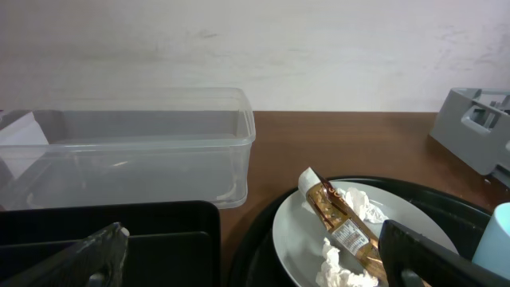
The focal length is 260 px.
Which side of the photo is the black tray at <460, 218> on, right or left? right
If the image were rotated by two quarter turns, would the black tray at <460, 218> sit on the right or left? left
